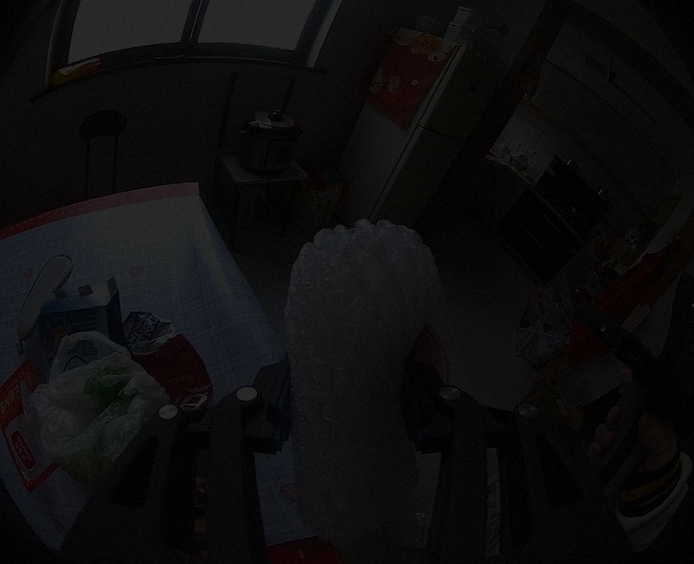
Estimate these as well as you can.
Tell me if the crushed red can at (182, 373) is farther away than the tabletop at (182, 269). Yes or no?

No.

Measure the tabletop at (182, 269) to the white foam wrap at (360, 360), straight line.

38.0 centimetres.

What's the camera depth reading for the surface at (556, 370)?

131.4 centimetres.

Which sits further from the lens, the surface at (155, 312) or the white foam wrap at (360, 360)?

The surface at (155, 312).

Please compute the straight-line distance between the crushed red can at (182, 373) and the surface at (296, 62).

162.6 centimetres.

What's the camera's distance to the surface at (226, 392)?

26.6 centimetres.

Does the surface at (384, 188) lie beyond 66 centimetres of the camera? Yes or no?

Yes.

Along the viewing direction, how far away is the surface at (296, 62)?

114.4 centimetres.

